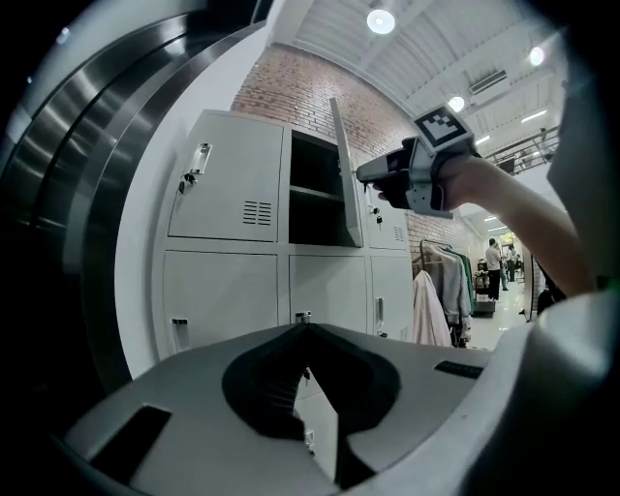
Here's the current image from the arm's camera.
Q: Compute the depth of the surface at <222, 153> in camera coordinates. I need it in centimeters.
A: About 31.5 cm.
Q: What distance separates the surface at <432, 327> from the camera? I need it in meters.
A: Approximately 0.799 m.
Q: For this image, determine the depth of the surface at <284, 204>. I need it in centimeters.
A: Looks like 36.6 cm.
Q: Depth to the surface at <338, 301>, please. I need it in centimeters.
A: It's 38.7 cm away.
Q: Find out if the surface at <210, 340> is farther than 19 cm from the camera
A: yes
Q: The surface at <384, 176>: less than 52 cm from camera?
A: yes
